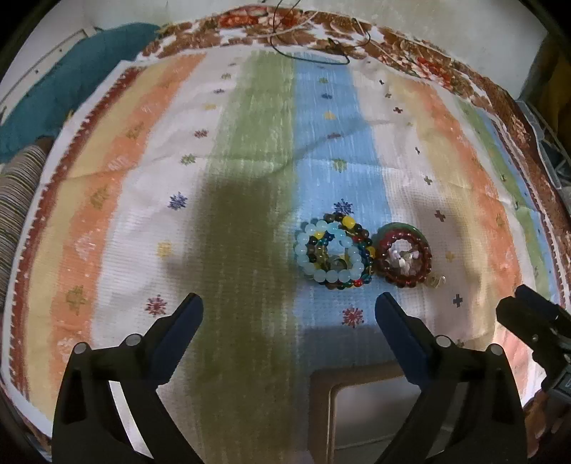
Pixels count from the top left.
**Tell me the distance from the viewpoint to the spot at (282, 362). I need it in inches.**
6.6 inches

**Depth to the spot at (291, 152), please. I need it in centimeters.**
26.4 centimeters

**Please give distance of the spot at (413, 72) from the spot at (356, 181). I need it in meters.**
0.567 meters

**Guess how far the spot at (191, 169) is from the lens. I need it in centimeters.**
24.0 centimeters

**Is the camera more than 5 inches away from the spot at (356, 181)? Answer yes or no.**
yes

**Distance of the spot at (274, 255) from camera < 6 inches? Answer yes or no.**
no

